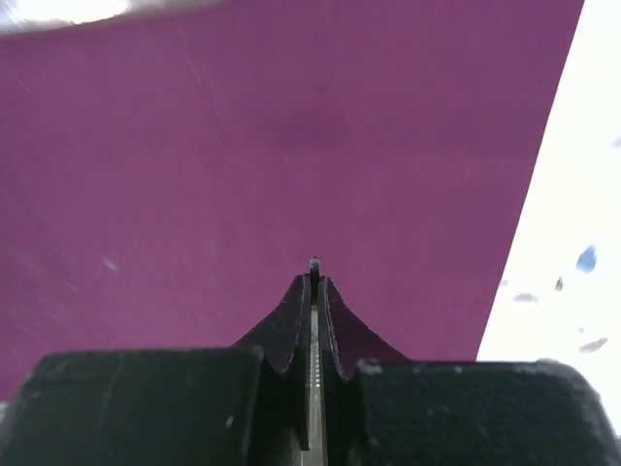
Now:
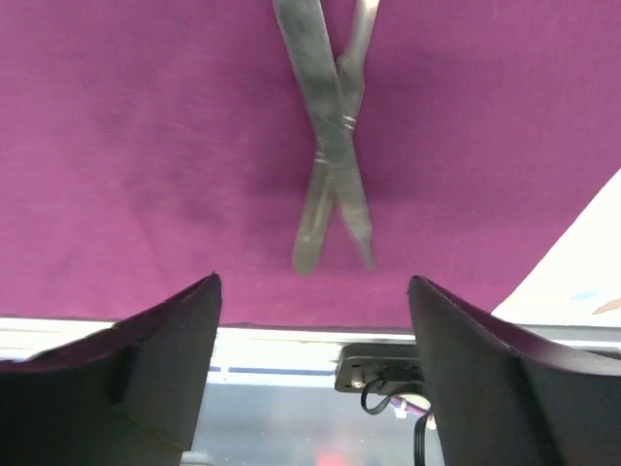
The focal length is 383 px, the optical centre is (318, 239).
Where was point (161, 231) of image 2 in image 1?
hidden
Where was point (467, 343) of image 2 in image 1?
on the gripper
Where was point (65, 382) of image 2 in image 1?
on the gripper
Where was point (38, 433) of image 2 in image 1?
on the gripper
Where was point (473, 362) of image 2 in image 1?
on the gripper
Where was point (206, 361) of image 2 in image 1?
on the gripper
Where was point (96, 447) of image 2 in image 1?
on the gripper
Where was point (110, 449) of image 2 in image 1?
on the gripper
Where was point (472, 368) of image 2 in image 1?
on the gripper
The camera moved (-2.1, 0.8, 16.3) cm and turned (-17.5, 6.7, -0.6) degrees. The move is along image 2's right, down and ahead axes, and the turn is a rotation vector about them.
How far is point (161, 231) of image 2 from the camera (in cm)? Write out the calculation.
Match in image 1: hidden, so can't triangulate
Depth by eye: about 16.7 cm
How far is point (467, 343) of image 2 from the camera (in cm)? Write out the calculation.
Match in image 1: it moves with the camera, so can't triangulate
Depth by eye: about 9.2 cm
